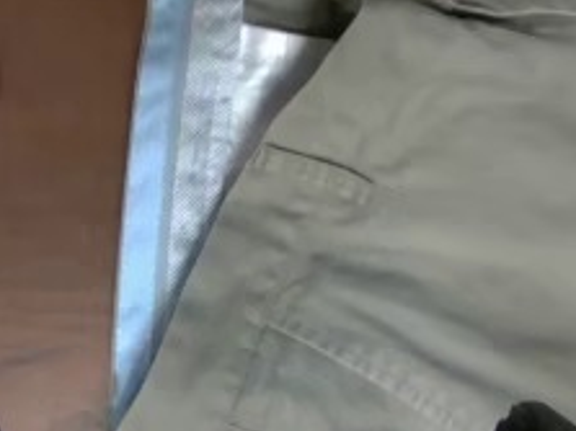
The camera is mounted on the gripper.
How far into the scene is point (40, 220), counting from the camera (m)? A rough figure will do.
0.34 meters
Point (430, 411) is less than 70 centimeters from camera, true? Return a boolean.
True
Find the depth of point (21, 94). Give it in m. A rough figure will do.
0.34 meters
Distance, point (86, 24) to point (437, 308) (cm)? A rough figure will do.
19 centimeters
